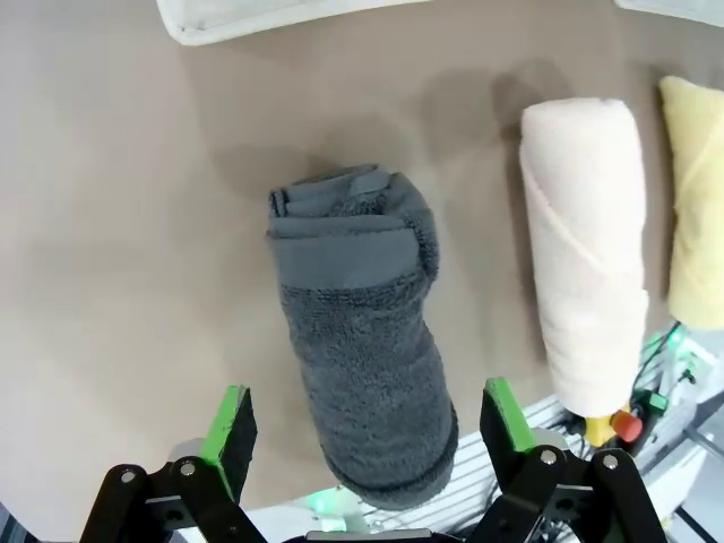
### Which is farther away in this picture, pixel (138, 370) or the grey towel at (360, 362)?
pixel (138, 370)

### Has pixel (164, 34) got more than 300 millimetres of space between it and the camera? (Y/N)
N

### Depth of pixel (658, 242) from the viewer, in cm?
30.9 centimetres

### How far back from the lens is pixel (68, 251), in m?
0.194 metres

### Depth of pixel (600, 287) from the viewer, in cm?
21.1 centimetres

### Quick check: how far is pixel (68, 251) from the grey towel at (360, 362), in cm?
17.6 centimetres

